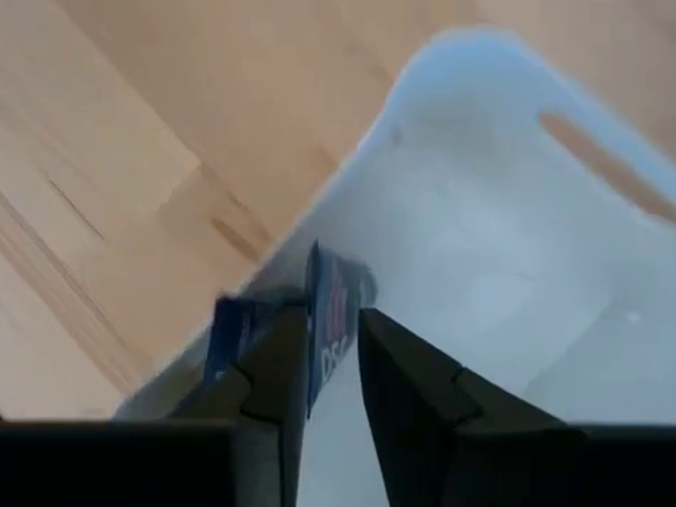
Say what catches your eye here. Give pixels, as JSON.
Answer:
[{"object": "dark blue sachet", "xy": [330, 311]}]

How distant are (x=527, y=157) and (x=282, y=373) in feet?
0.592

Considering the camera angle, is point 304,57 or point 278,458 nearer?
point 278,458

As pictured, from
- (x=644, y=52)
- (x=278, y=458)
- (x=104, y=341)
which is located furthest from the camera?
(x=104, y=341)

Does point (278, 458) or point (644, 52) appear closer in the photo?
point (278, 458)

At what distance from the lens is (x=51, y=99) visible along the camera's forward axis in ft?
0.737

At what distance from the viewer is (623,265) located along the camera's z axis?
211mm

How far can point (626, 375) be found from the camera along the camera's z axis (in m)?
0.213

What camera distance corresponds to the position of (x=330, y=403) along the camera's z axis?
23.0cm

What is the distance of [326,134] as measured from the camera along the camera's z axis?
21.9 cm

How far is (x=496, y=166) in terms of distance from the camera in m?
0.213

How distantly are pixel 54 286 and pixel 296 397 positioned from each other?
0.702 feet

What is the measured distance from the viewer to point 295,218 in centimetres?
22.3

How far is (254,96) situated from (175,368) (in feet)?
0.474

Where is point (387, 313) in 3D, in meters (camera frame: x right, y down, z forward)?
(0.023, 0.029, 0.223)

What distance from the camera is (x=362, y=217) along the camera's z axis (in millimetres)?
219

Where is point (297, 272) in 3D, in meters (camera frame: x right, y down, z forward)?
(-0.020, 0.009, 0.224)

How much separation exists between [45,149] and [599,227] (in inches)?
10.76
